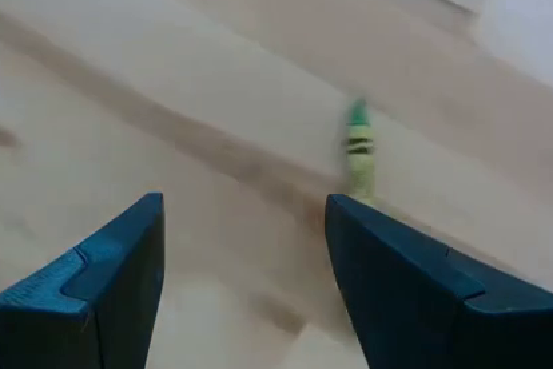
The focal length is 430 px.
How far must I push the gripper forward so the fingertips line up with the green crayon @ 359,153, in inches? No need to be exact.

Approximately 3in.

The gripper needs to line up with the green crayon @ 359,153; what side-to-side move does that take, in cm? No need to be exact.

It's 5cm right.

